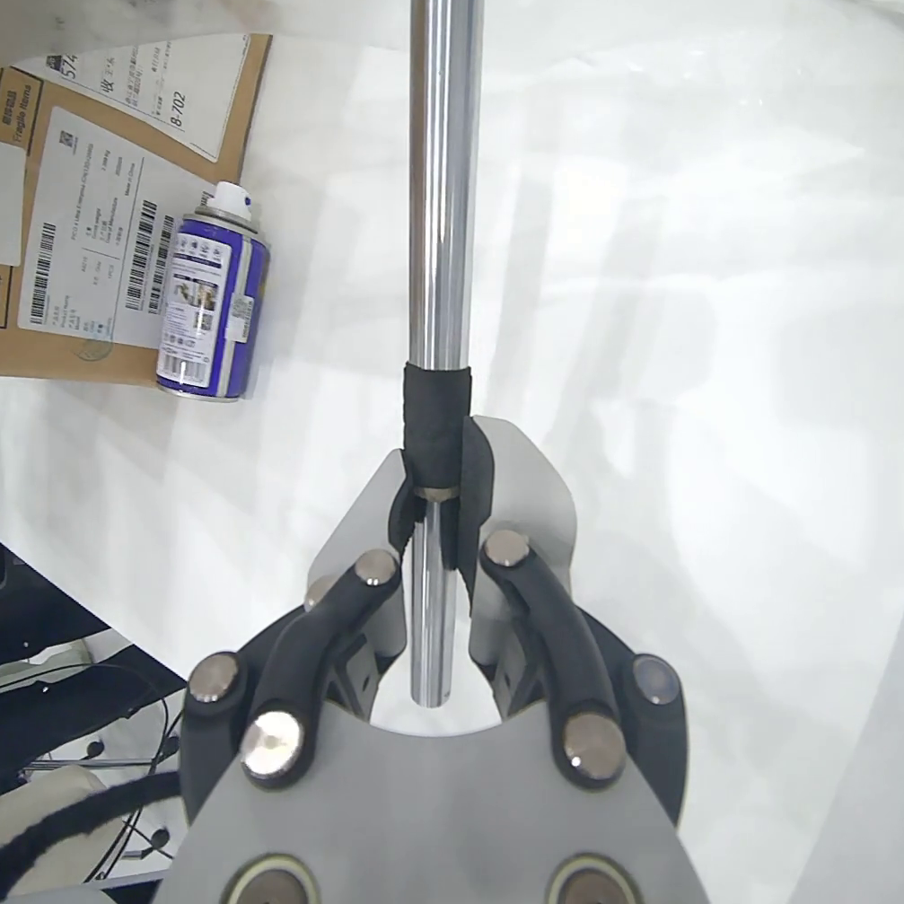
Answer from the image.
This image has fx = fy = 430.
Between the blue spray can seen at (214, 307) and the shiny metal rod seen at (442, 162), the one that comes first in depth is the shiny metal rod.
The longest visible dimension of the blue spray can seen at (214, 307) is 0.125 meters.
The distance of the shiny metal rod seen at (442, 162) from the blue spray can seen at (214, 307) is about 0.198 meters.
